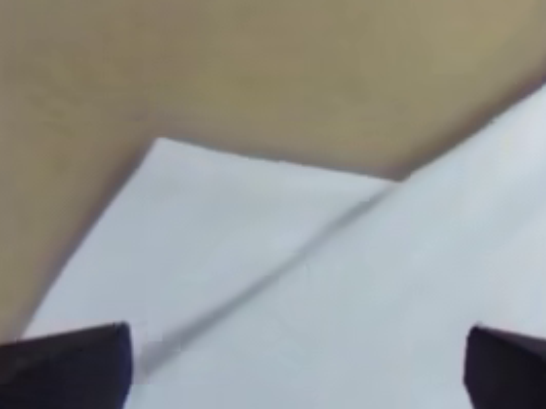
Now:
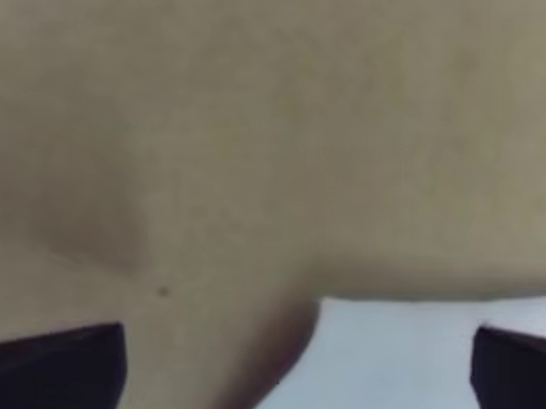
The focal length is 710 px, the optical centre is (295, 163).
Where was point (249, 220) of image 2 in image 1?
[115, 84]
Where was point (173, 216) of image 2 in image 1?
[69, 76]
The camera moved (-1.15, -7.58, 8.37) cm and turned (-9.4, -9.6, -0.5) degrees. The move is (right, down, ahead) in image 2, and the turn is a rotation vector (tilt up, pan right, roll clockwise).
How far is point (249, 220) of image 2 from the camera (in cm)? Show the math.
Match in image 1: (115, 84)
Lens distortion: small
With the camera's turn undone = (115, 84) rotated by (9.4, 9.6, 0.5) degrees = (235, -35)
Shift in y = -35 − 220 = -255 px
Pixels from centre = -35 − 163 = -198 px
Depth = (focal length × move down − pixels from centre × move ahead) / shift = (710 × (-7.58) − (-198) × 8.37) / (-255) = (-5381.8 − (-1657.26)) / (-255) = -3724.54 / (-255) = 14.6 cm
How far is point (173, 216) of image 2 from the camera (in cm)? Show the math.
Match in image 1: (69, 76)
Lens distortion: too large to triangulate
Depth by eye ≈ 13.9 cm
